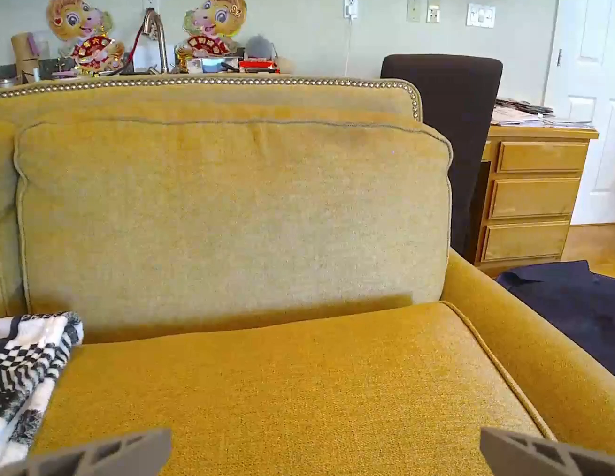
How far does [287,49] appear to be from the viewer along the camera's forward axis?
218.0 centimetres

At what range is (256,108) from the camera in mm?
722

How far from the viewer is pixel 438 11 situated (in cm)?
225.2

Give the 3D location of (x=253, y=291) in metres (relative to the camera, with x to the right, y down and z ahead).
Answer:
(-0.073, 0.068, 0.611)

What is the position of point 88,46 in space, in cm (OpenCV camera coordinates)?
(-95.5, -85.0, 200.6)

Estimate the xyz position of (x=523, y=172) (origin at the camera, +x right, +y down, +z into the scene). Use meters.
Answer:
(0.927, -0.300, 1.948)

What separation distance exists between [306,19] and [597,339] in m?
1.850

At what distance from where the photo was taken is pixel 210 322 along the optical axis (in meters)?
0.600

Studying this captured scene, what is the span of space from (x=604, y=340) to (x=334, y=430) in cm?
168.5

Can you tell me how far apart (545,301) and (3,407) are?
6.560 feet

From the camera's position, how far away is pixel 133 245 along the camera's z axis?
23.70 inches

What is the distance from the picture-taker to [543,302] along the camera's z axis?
186.8 centimetres

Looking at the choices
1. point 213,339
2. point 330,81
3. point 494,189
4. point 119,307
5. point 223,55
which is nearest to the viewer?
point 213,339

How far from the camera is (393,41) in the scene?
2.258 metres

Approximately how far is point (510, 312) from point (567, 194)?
1.697 meters

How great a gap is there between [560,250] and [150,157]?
2.108 meters

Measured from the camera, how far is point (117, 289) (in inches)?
23.52

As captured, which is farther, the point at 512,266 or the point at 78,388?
the point at 512,266

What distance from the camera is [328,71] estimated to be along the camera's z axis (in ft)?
7.373

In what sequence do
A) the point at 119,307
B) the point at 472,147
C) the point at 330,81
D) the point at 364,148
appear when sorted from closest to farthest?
the point at 119,307 → the point at 364,148 → the point at 330,81 → the point at 472,147

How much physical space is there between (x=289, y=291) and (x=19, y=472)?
54.8 cm

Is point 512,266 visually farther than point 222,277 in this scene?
Yes

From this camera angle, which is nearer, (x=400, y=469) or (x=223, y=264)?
(x=400, y=469)
